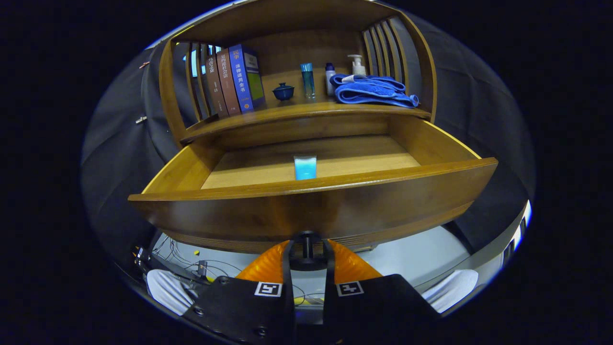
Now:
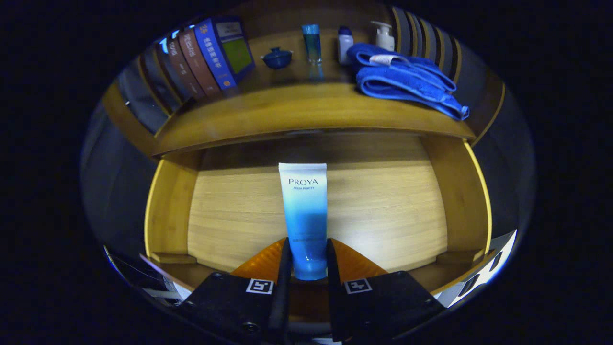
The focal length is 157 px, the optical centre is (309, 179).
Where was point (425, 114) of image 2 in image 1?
[386, 107]
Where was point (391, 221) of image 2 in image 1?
hidden
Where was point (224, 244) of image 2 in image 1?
hidden
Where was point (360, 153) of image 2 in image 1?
[348, 152]
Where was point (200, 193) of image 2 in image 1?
[209, 185]
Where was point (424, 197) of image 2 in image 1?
hidden
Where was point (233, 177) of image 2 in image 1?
[243, 172]
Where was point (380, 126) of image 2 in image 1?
[351, 111]
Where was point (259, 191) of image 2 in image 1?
[265, 180]
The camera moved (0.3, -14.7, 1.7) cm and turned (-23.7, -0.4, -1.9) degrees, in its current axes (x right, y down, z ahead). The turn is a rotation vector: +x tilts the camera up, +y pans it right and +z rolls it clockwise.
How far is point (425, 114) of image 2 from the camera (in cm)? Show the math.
Same point in image 1: (386, 107)
Lens distortion: too large to triangulate
Estimated depth ≈ 14.7 cm
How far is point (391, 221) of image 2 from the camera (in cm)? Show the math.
Same point in image 1: hidden, so can't triangulate
Estimated depth ≈ 21.7 cm
